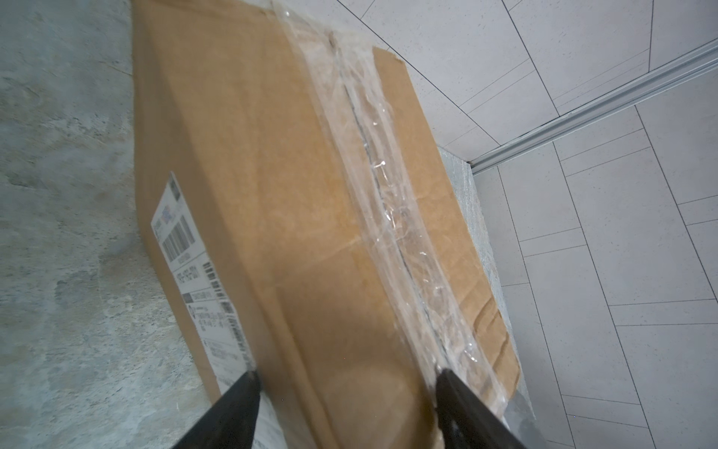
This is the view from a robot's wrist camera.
[request] Is the cardboard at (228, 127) found on the right side of the jaws from the camera's view? True or false?
[reply] False.
[request] Is the white shipping label found on the right side of the jaws from the camera's view? True or false?
[reply] False.
[request] Which way, up or down in the wrist camera picture, should the jaws move so they point straight at the cardboard?
[reply] Up.
[request] Tell me the along-axis distance from the gripper's tips to the cardboard.
[reply] Roughly 23 mm.
